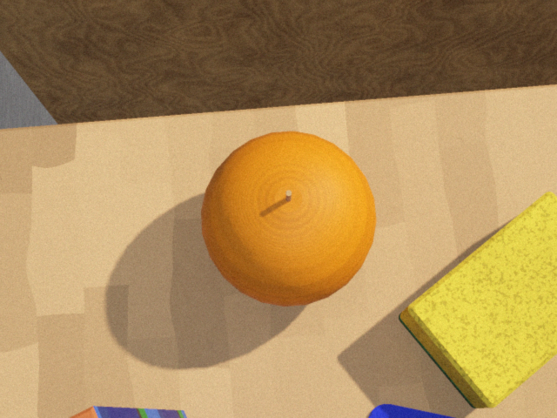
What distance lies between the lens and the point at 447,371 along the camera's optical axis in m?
0.414

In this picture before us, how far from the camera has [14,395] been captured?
42.8cm

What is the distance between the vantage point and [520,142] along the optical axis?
0.456 m

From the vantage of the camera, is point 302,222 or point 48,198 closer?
point 302,222

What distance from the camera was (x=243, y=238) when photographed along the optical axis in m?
0.374

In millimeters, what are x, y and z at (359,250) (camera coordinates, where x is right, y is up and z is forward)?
(37, -19, 387)

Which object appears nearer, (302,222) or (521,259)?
(302,222)

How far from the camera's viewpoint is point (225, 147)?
45.7 cm

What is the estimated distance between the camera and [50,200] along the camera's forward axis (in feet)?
1.480

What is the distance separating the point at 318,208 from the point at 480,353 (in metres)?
0.102

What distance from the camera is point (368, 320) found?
0.435m

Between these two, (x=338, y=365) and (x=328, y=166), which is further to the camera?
(x=338, y=365)

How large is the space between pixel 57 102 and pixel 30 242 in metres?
0.421

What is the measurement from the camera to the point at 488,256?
1.323 ft

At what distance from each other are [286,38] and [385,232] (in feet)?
1.110

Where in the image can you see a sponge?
(494, 309)

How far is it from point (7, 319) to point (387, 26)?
1.415 feet

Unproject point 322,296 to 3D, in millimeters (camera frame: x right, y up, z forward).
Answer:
(20, -40, 394)
